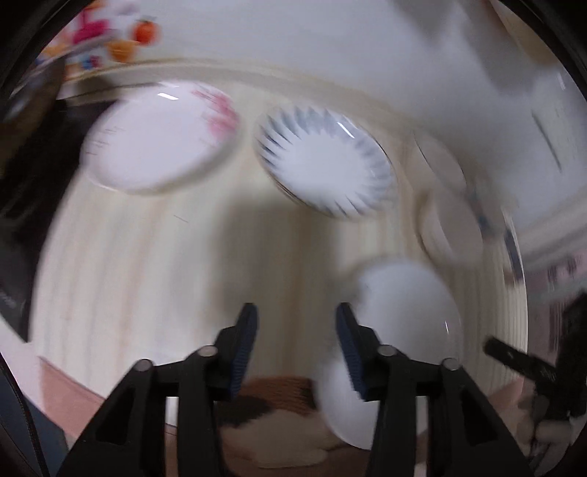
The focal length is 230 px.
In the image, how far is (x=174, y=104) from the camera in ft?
0.85

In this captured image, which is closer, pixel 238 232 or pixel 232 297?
pixel 232 297

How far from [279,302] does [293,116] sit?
27.0 centimetres

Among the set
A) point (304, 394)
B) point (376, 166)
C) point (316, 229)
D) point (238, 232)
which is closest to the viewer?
point (304, 394)

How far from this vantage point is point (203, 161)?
9.45 inches

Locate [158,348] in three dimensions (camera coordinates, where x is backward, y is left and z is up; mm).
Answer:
(-167, 127, -93)

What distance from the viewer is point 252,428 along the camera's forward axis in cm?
15.9

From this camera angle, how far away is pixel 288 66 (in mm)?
274

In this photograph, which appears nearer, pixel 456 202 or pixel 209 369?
pixel 209 369

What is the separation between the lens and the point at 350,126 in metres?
0.30

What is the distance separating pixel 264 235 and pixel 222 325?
100 millimetres

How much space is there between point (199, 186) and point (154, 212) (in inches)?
2.30

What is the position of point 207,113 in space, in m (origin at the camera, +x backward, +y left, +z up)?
(-0.266, 0.128, 0.196)

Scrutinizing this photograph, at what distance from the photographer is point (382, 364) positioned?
6.9 cm

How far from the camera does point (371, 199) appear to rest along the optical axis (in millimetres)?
286

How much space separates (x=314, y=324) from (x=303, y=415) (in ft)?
0.32

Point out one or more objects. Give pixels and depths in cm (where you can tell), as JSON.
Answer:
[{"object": "white wall", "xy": [330, 48]}, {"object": "pink-blossom plate", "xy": [158, 143], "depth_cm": 23.2}, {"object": "blue-striped plate", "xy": [327, 165], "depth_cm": 28.4}, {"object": "grey flower", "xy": [400, 330], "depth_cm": 21.9}]

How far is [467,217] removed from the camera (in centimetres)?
26.9
